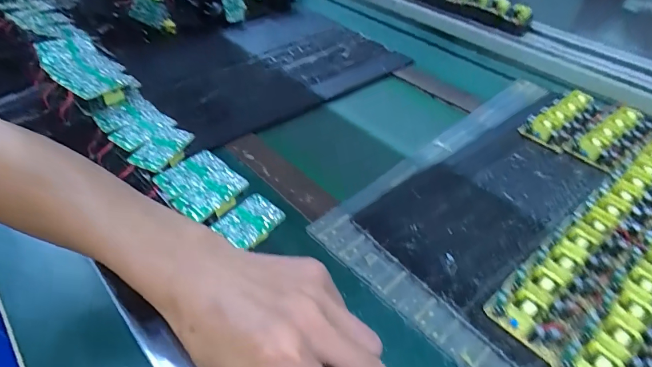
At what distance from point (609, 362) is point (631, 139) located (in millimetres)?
373

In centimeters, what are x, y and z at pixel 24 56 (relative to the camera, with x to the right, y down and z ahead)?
(-39.3, -16.6, 51.8)

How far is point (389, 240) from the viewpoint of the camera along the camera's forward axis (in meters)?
0.431

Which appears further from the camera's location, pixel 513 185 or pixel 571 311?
pixel 513 185

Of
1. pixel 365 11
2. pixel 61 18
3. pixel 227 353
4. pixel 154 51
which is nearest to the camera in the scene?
pixel 227 353

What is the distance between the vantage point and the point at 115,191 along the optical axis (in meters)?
0.286

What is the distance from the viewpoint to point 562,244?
409 millimetres

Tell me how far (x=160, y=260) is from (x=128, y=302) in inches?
3.37

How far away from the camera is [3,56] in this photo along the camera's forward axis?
54.1 centimetres

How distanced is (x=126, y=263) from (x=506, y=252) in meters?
0.368

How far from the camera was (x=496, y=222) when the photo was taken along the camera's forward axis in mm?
469

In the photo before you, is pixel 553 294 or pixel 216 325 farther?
pixel 553 294

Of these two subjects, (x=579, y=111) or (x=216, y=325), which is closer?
(x=216, y=325)

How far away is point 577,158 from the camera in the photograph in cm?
55.3

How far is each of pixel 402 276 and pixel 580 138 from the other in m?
0.362

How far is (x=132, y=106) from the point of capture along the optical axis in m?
0.465

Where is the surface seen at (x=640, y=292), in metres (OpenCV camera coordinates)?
(0.294, 0.102, 0.371)

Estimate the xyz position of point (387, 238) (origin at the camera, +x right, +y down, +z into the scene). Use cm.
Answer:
(6.7, 6.0, 43.3)

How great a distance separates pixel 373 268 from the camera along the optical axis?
0.412 m

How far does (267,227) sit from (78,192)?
0.143m

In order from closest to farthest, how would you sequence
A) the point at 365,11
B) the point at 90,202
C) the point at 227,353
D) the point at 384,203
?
the point at 227,353 → the point at 90,202 → the point at 384,203 → the point at 365,11

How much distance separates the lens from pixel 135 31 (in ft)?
2.537

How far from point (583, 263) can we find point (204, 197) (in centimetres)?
37.7
